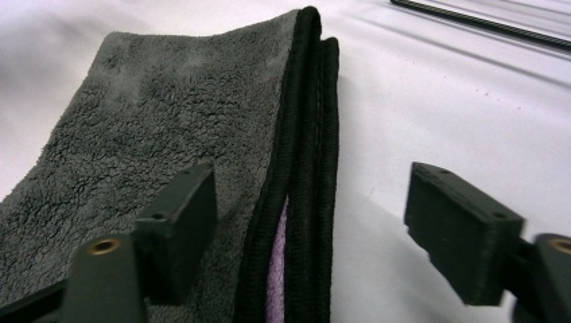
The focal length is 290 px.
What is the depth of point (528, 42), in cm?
16.1
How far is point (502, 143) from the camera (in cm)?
13.1
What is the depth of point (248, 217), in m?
0.10
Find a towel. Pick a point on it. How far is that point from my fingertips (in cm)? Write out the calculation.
Where the fingertips would meet: at (308, 178), depth ≈ 11.2 cm
Towel: at (221, 100), depth ≈ 14.7 cm
Forward = object depth - fingertip depth = 14.7 - 11.2 = 3.5 cm
Right of the fingertips ≈ -4.1 cm
Down from the fingertips ≈ -3.7 cm
Distance = √(forward² + right² + down²) = √(3.5² + (-4.1)² + (-3.7)²) = 6.5 cm
